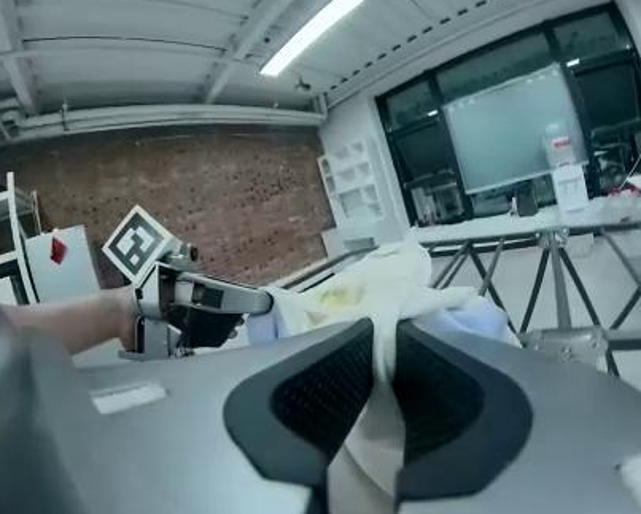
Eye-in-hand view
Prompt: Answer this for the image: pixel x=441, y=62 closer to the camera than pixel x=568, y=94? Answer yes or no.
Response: no

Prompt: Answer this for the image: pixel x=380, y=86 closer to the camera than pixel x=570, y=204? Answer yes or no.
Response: no

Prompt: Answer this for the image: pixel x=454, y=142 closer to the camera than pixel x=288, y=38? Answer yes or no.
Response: no

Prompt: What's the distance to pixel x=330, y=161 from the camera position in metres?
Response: 3.55

